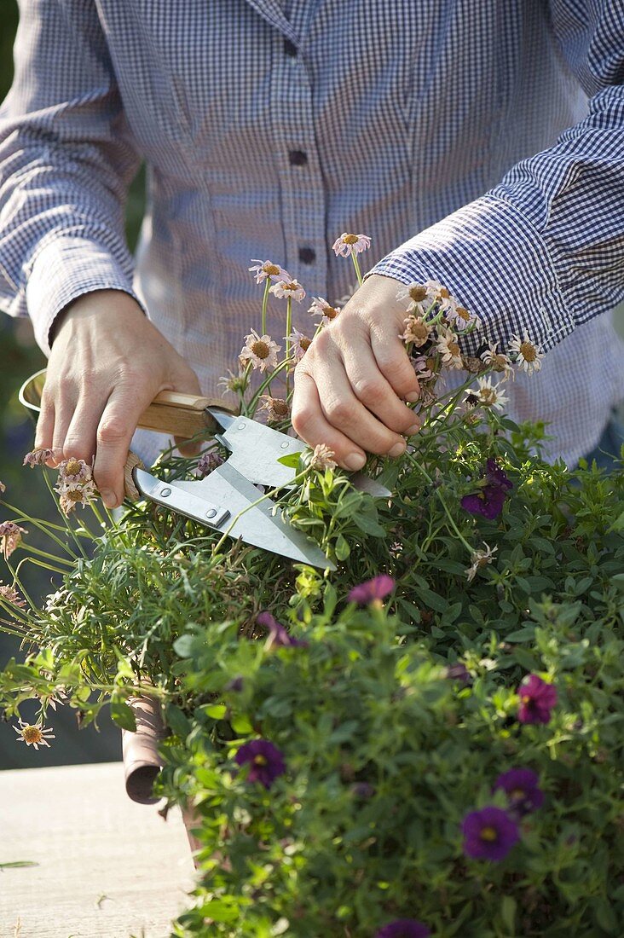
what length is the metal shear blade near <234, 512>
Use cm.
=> 14.7 centimetres
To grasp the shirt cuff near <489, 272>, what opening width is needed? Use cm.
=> 10.3 centimetres
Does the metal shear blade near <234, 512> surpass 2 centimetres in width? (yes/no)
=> yes
